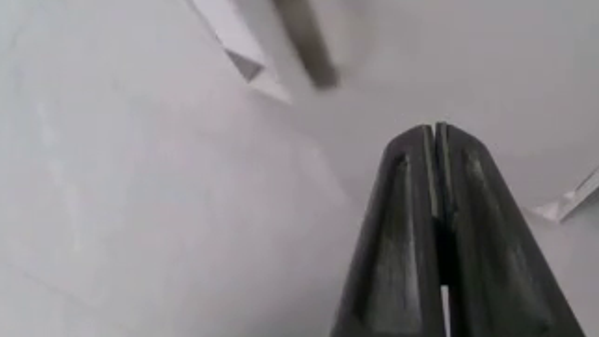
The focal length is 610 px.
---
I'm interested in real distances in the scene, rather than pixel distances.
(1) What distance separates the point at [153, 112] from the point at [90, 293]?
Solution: 334 mm
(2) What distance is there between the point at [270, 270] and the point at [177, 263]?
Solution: 165 mm
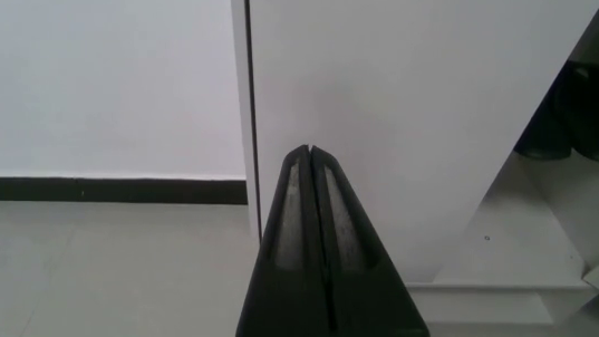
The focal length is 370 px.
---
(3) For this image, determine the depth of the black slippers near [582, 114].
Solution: 500 mm
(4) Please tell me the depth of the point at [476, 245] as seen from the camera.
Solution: 645 mm
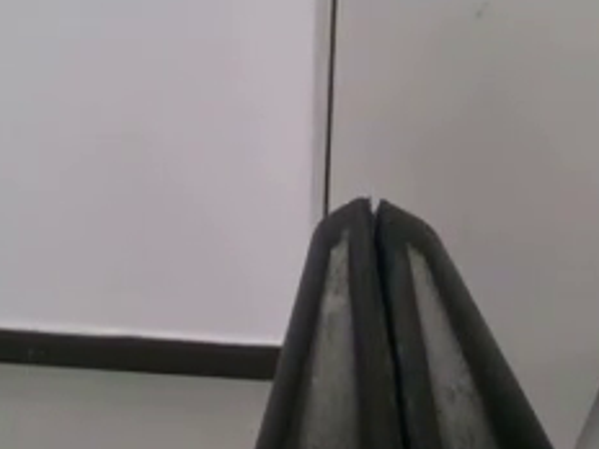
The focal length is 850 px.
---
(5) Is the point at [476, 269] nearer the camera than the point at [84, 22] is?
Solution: yes
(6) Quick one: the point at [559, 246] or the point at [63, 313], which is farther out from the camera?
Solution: the point at [63, 313]
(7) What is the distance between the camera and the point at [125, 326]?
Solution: 1246 mm
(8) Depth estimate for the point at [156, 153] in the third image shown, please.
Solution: 1022 mm
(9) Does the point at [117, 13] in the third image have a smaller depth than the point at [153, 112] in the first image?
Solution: yes
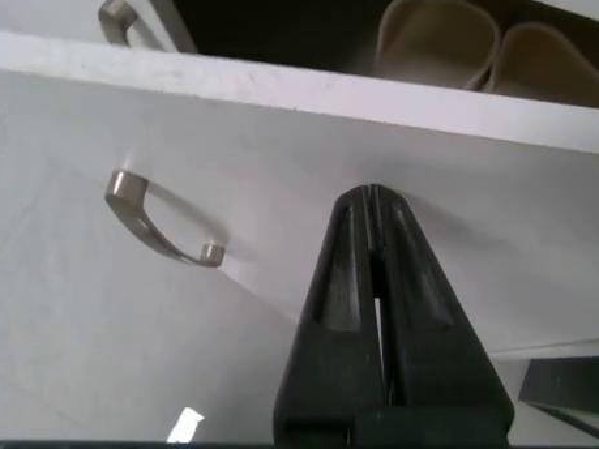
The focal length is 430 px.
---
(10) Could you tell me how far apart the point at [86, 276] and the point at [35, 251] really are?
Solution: 155 mm
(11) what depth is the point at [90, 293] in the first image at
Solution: 1110 mm
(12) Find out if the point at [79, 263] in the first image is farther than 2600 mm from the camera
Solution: no
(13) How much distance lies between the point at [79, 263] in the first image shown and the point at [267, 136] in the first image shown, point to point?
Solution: 396 mm
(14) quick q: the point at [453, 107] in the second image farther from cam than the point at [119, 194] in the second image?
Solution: no
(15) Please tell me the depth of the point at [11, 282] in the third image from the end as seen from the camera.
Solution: 709 mm
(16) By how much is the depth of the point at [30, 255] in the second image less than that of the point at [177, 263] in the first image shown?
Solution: 330 mm
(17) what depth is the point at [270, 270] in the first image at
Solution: 1035 mm
